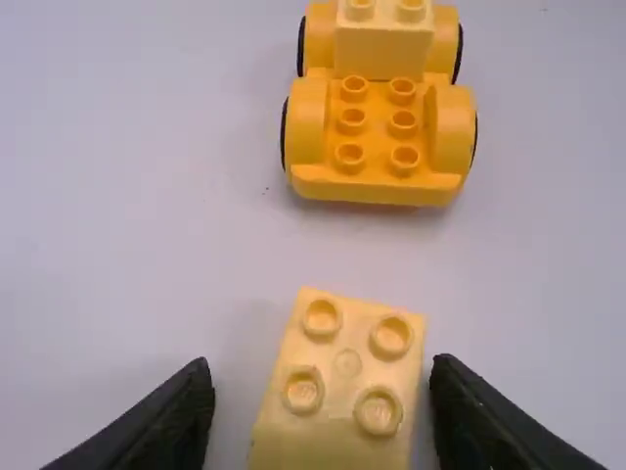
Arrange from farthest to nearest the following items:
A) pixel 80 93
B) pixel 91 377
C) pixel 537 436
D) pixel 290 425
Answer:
pixel 80 93, pixel 91 377, pixel 290 425, pixel 537 436

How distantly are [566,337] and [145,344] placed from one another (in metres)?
0.121

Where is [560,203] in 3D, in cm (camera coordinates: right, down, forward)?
(8.4, -1.3, 13.3)

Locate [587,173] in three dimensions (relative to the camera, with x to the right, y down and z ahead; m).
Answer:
(0.099, -0.024, 0.140)

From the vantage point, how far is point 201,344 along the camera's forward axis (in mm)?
108

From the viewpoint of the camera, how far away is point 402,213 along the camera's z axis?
131 mm

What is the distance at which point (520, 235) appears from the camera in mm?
127

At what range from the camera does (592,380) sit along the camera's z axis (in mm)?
103

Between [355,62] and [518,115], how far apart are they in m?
0.075

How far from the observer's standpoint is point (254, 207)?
133 mm

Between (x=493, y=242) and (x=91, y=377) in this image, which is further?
(x=493, y=242)

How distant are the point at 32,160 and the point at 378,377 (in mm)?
150

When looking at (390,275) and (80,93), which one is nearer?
(390,275)

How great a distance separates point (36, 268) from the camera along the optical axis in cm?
12.0

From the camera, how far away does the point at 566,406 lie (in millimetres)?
100

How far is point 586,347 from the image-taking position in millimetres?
108

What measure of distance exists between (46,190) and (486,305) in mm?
155

